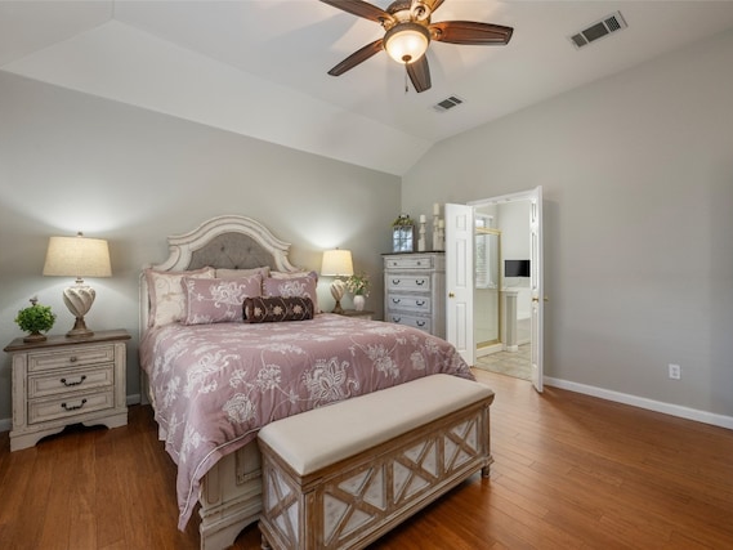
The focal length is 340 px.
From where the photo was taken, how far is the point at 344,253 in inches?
171

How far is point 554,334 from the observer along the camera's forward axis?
3642 millimetres

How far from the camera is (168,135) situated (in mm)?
3404

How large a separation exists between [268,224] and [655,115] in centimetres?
395

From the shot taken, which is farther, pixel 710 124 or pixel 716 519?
pixel 710 124

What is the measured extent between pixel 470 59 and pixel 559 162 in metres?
1.46

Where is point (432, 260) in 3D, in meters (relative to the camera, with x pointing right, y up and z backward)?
(0.83, 0.18, -4.29)

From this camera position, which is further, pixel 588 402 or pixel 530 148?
pixel 530 148

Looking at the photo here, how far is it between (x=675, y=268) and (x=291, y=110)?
4006 mm

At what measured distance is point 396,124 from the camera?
14.5 feet

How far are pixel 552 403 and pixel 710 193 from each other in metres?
2.17

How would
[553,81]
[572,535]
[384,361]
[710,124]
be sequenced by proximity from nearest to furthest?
[572,535] < [384,361] < [710,124] < [553,81]

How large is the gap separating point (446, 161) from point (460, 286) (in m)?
1.82

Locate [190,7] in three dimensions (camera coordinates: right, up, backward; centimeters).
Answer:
(-125, 190, -247)

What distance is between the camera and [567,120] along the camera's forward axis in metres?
3.53

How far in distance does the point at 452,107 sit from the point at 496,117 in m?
0.61

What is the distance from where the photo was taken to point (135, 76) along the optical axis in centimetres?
303

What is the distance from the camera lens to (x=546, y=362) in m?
3.70

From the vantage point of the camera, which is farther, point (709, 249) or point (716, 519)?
point (709, 249)

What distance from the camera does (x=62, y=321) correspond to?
2885 mm

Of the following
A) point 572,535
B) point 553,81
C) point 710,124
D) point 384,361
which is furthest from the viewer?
point 553,81

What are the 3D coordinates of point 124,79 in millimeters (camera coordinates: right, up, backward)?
(-2094, 1695, -3025)

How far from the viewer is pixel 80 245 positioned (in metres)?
2.66
